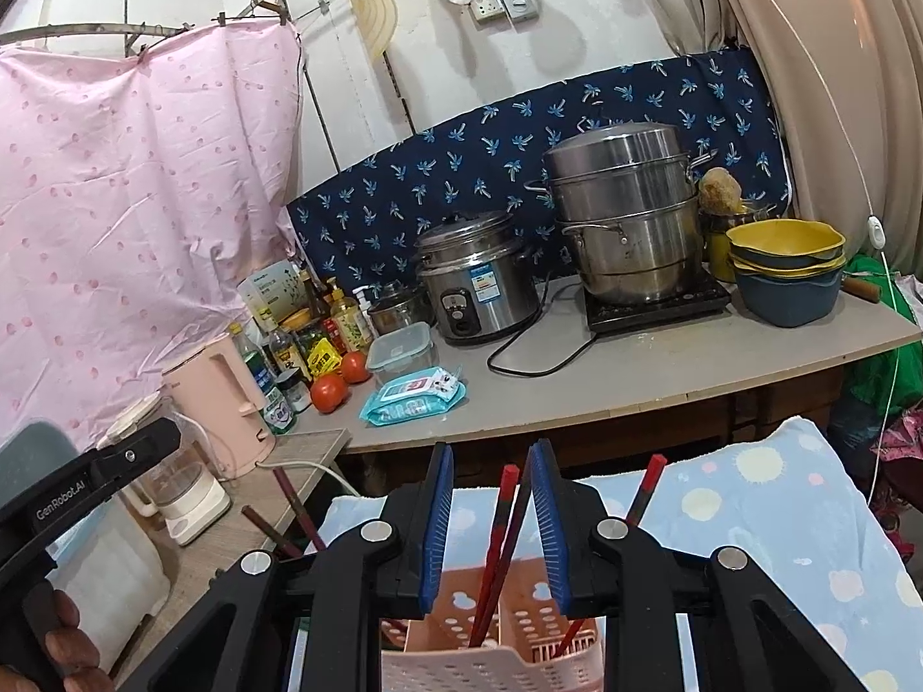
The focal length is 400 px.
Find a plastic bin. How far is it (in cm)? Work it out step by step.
Position in the image: (403, 351)
Endpoints: (366, 365), (433, 341)
Span in the image = √((433 − 366)² + (365 − 341)²) = 71 px
Actual span ≈ 15.0 cm
Distance from the camera = focal length × actual span / span in the image = 400 × 15.0 / 71 = 84.5 cm
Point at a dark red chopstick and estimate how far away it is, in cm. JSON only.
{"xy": [492, 552], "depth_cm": 22.6}
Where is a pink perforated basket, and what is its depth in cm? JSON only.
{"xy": [517, 672], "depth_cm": 19.8}
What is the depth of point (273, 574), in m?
0.061
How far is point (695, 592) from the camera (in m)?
0.060
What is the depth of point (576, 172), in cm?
64.6
